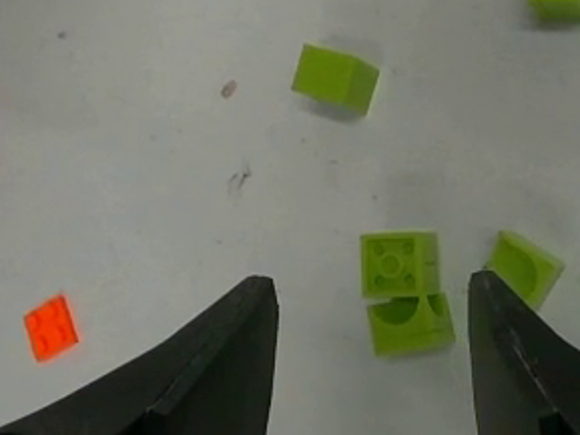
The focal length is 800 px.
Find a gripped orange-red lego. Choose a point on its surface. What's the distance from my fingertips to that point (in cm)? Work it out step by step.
Where the fingertips would meet: pixel (371, 290), depth ~ 14.9 cm
Gripped orange-red lego: pixel (49, 327), depth ~ 25.1 cm
Forward = object depth - fingertip depth = 25.1 - 14.9 = 10.2 cm
Right of the fingertips ~ -10.6 cm
Down from the fingertips ~ 2.5 cm
Straight-line distance = sqrt(forward**2 + right**2 + down**2) = sqrt(10.2**2 + (-10.6)**2 + 2.5**2) = 14.9 cm
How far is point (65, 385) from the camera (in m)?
0.25
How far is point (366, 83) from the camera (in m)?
0.21
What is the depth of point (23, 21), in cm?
27.0
